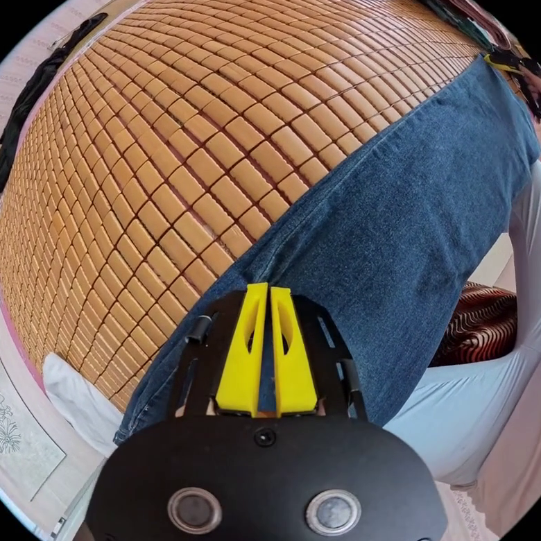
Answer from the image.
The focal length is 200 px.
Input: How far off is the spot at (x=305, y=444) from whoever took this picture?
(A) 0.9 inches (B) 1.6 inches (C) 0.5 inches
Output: (B)
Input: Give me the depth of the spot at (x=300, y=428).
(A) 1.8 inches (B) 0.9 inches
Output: (A)
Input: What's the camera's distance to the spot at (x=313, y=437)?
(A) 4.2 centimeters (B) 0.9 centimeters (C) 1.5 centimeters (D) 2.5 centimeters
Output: (A)
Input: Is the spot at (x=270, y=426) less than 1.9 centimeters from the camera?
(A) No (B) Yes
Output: (A)
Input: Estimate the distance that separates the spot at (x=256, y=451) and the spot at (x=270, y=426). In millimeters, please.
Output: 9 millimeters
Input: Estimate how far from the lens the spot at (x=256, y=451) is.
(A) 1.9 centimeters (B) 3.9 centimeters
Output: (B)
